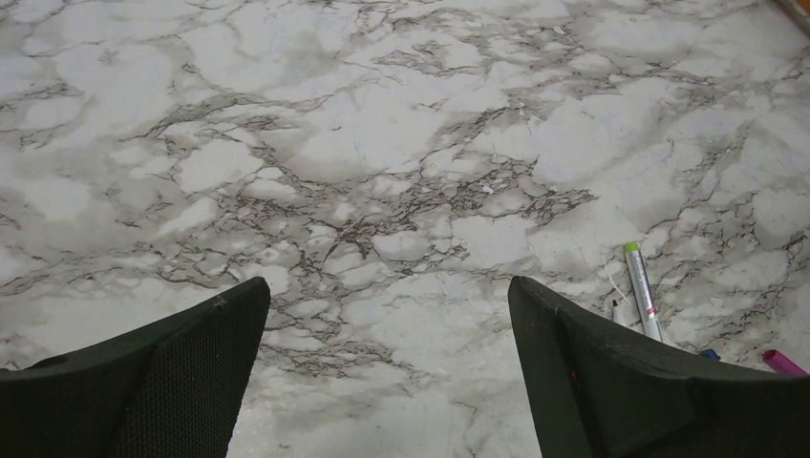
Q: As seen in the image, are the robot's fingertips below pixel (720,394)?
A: Nope.
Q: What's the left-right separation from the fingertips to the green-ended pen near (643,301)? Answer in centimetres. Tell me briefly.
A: For the green-ended pen near (643,301): 17.5 centimeters right.
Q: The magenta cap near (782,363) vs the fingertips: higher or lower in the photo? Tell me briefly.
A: The magenta cap near (782,363) is lower in the photo.
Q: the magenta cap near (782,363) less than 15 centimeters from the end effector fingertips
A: Nope.
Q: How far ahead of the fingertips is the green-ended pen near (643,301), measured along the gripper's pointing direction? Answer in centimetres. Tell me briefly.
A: Estimated 6.9 centimeters.
